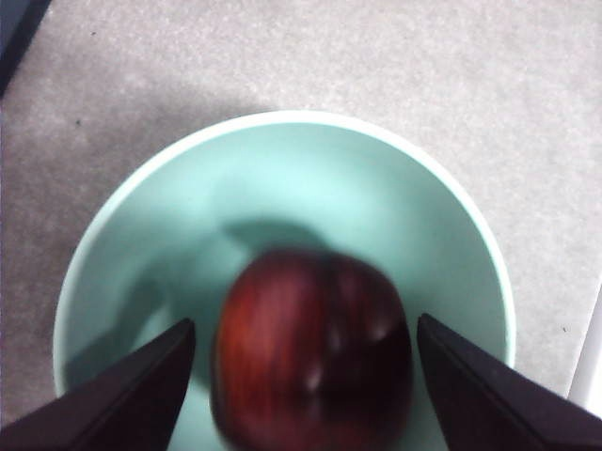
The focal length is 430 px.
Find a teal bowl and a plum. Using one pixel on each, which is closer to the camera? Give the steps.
Teal bowl: pixel (281, 159), depth: about 13.5 cm
Plum: pixel (310, 358), depth: about 10.3 cm
Compare the depths: 10.3 < 13.5
Answer: plum
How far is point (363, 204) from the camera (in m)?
0.151
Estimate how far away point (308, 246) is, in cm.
16.8
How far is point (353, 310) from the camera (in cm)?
10.8
